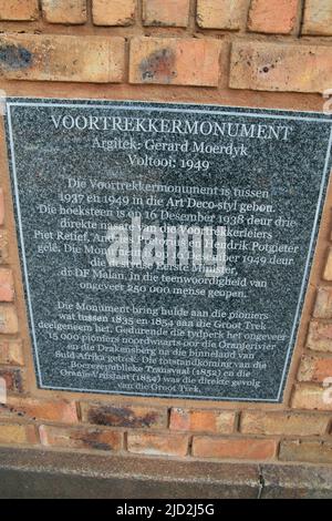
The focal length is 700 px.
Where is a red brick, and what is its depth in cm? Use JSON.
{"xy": [175, 61], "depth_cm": 121.6}
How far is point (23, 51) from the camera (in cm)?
122.1
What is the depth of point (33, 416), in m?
1.569
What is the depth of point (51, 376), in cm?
152.5
